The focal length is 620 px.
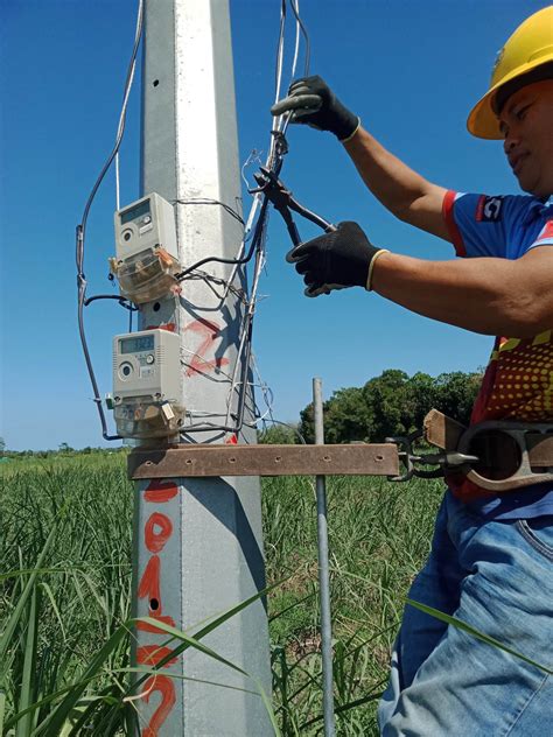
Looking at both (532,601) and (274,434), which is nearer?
(532,601)

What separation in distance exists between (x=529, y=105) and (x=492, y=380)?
61 cm

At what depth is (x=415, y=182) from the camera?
1.89 meters

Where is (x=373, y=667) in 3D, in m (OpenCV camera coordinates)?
(0.39, 1.20, 2.51)

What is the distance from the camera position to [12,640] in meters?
1.84

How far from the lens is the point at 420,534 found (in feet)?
13.3

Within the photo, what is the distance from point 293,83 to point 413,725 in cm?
159

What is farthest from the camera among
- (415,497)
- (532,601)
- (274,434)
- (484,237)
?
(415,497)

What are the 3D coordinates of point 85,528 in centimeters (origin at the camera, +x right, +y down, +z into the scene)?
(-96, 81, 315)

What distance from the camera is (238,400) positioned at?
1.43 metres

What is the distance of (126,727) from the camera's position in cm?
132

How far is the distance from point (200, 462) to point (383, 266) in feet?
1.78

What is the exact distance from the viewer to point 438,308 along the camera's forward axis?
4.00 feet

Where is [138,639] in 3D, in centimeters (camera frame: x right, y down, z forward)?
(-29, 56, 130)

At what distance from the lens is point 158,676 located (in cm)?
124

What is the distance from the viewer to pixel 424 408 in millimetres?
41625

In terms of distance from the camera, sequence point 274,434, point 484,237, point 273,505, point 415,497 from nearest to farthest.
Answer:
1. point 484,237
2. point 274,434
3. point 273,505
4. point 415,497

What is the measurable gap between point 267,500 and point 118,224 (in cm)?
312

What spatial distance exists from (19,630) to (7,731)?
2.10 feet

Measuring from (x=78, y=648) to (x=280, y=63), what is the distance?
210 centimetres

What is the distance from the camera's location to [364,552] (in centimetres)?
396

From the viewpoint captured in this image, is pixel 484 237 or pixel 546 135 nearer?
pixel 546 135

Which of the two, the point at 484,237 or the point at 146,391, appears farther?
the point at 484,237
